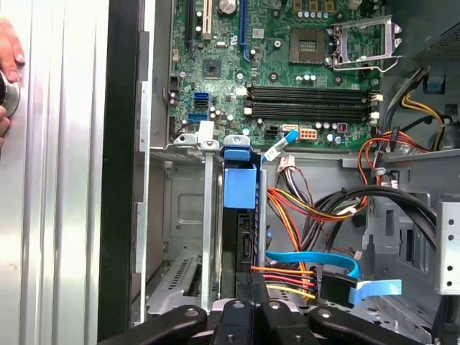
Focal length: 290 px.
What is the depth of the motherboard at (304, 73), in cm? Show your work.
Actual size ≈ 24.6 cm
Endpoints: (170, 71), (379, 75)
Apparent size = √((379 − 170)² + (75 − 71)²) = 209 px
Depth = focal length × actual size / apparent size = 290 × 24.6 / 209 = 34.1 cm
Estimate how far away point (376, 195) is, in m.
0.271
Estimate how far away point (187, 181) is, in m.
0.345
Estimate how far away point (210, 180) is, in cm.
19.3
